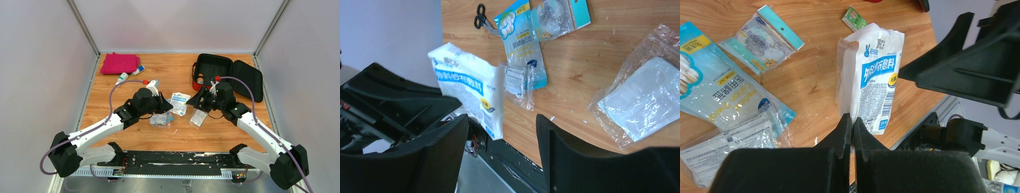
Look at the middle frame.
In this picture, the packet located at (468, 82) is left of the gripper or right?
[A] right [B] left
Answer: B
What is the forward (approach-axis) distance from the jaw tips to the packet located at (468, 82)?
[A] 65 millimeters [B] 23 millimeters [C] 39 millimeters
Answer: C
